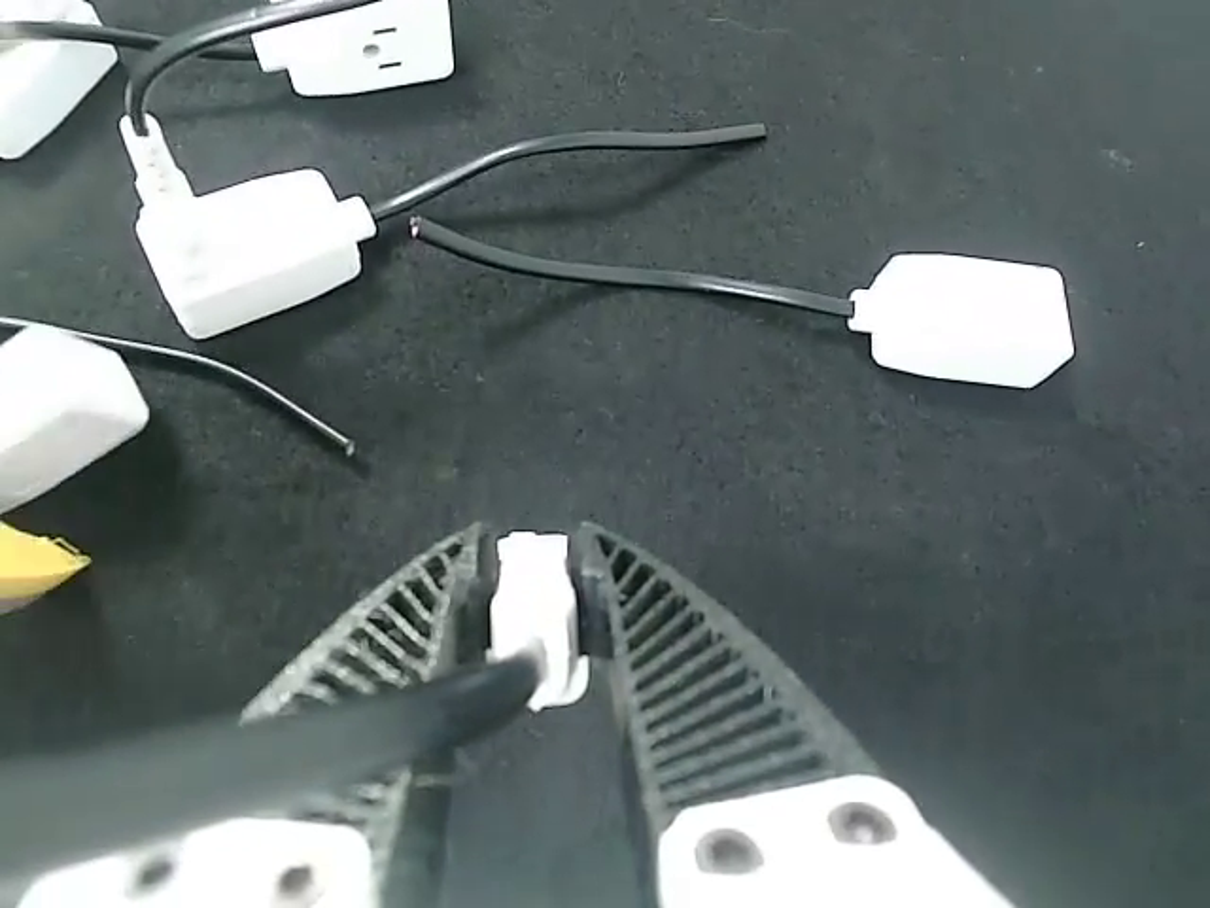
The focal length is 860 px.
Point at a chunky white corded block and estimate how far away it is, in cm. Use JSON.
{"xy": [246, 246], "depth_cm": 21.6}
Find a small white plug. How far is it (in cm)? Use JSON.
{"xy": [530, 615], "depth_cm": 12.0}
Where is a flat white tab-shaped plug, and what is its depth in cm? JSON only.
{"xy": [963, 320], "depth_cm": 22.2}
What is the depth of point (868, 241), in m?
0.26
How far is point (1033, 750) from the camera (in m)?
0.20
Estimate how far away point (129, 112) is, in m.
0.18
